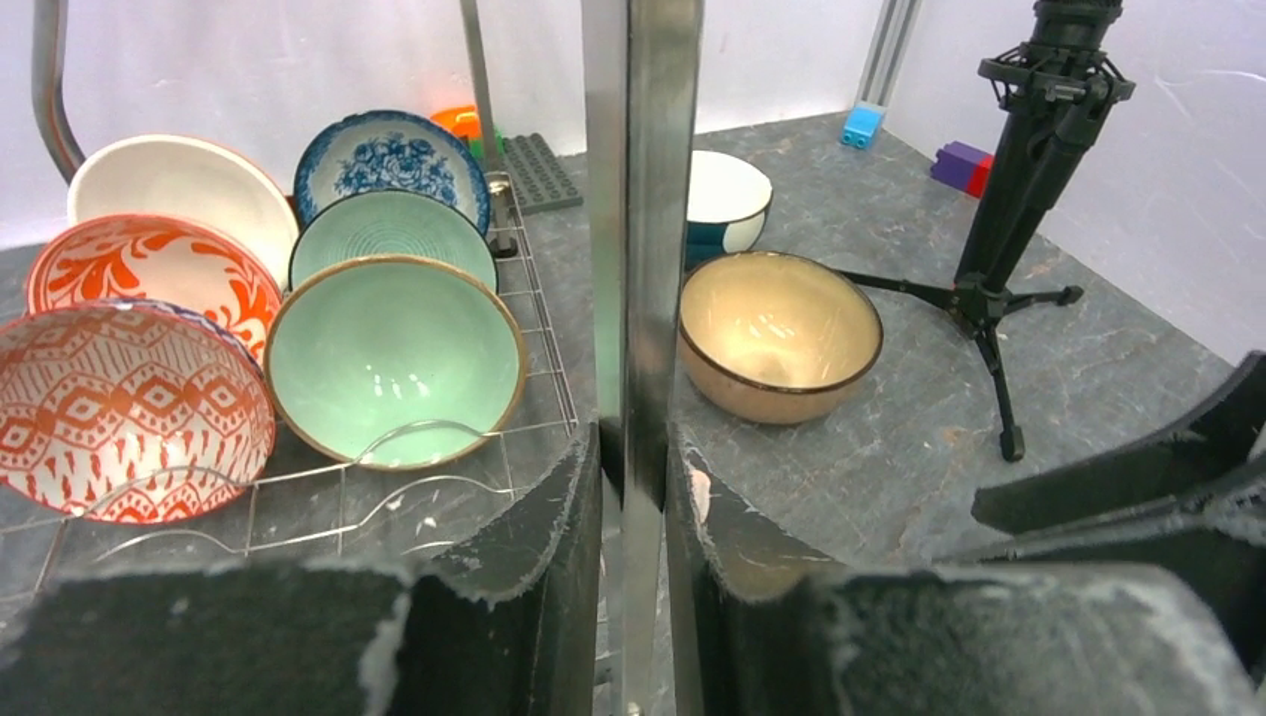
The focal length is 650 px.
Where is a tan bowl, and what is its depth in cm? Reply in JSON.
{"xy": [780, 343], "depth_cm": 45.2}
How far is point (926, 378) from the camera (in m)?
0.46
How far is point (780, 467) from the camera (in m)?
0.40
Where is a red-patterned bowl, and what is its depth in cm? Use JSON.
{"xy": [138, 428], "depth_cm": 31.4}
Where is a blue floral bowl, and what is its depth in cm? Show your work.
Pixel: (384, 149)
Edge pixels: (300, 165), (481, 174)
Apparent size = sqrt((481 - 300)**2 + (174 - 165)**2) = 181 px
Actual size ~ 11.5 cm
Depth = focal length * actual size / apparent size = 650 * 11.5 / 181 = 41.3 cm
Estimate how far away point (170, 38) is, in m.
0.49
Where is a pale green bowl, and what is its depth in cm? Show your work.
Pixel: (393, 354)
Edge pixels: (269, 337), (522, 387)
Apparent size = sqrt((522 - 269)**2 + (387 - 337)**2) = 258 px
Actual size ~ 12.4 cm
Depth = focal length * actual size / apparent size = 650 * 12.4 / 258 = 31.2 cm
